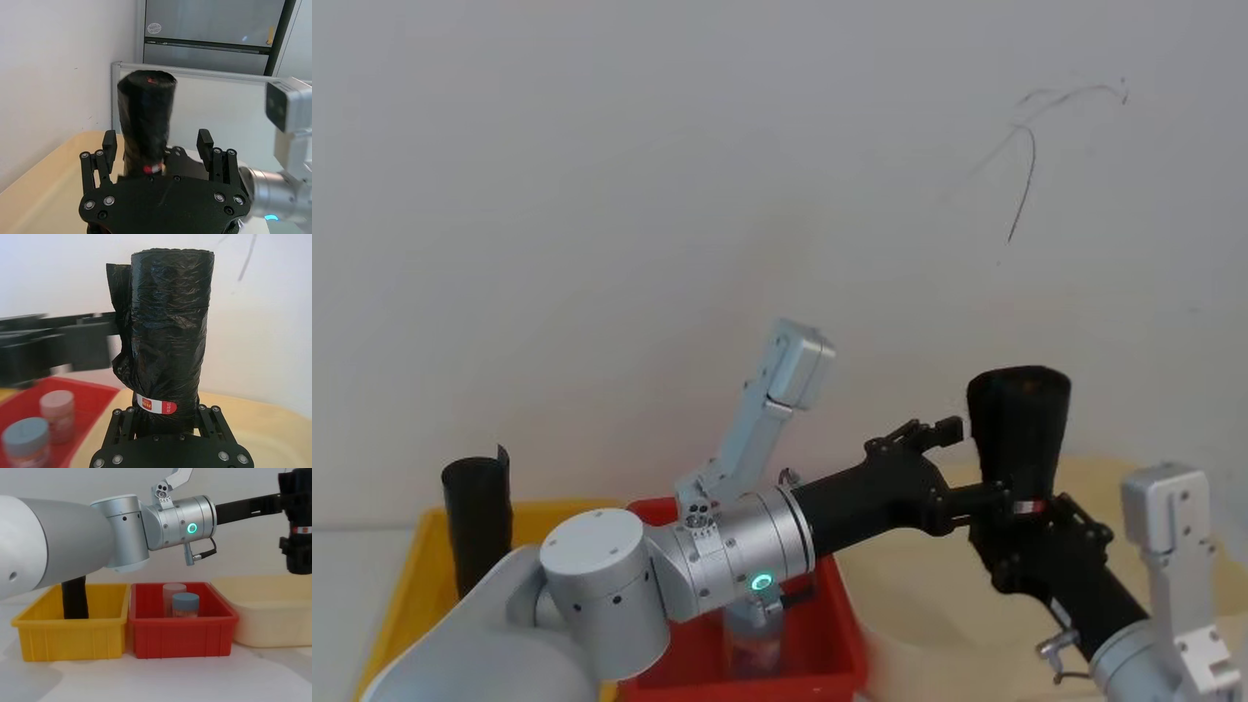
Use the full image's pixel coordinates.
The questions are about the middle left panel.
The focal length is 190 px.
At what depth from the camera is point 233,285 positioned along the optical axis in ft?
1.259

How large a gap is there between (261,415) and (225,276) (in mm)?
290

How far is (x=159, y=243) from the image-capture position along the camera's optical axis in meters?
0.387

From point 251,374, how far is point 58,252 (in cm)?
51.5

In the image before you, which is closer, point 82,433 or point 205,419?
point 205,419

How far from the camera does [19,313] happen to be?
49.9cm

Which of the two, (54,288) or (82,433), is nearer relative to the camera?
(82,433)

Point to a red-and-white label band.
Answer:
(157, 405)

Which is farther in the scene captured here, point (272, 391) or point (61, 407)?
point (272, 391)

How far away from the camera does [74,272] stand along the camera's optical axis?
0.439m

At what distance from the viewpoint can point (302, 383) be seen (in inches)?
16.13

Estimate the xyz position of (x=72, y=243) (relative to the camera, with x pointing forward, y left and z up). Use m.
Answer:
(0.421, 0.185, 0.236)

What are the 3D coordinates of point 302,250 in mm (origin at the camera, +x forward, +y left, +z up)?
(347, -266, 182)

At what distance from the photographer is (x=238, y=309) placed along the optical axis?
39.4 cm

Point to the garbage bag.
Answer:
[167, 332]

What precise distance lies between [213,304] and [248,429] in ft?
0.888

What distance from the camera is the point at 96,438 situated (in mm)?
268

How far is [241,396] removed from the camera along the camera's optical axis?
441 millimetres

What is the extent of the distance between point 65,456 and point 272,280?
0.490m
